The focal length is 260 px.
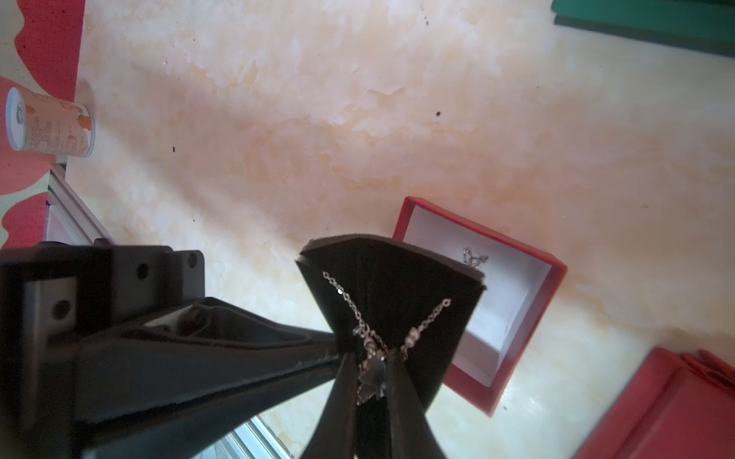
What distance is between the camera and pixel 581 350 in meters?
0.138

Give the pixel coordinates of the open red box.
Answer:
[471,391]

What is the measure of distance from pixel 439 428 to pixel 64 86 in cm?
69.4

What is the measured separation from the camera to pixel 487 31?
0.150 m

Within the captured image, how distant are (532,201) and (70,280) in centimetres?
19.6

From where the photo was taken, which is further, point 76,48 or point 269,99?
point 76,48

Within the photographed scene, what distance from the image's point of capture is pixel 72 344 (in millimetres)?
68

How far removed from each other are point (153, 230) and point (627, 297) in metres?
0.437

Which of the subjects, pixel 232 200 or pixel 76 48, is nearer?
pixel 232 200

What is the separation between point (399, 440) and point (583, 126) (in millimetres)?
158

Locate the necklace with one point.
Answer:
(339, 291)

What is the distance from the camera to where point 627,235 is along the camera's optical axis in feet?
0.419

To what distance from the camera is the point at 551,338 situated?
14.3 centimetres

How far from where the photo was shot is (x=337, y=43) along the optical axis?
0.193m

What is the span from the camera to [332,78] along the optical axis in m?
0.196

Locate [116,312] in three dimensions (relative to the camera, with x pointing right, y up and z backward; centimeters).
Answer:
(-8.2, -2.8, -8.4)

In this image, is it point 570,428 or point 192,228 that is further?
point 192,228

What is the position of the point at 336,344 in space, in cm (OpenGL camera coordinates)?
(-1.2, -4.4, -9.9)

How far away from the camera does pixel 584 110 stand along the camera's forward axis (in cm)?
13.3
